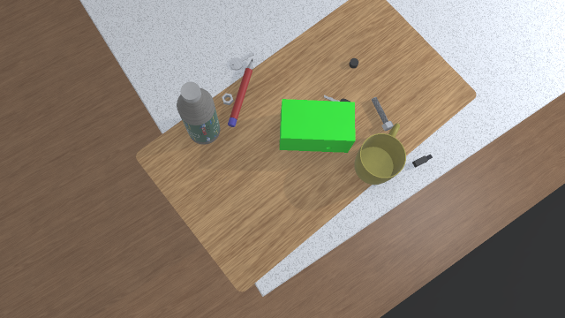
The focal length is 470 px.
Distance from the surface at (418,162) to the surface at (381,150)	7.2 centimeters
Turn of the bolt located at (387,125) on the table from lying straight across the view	67 deg
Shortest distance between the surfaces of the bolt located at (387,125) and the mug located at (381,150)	0.9 centimeters
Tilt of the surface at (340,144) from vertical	1 deg
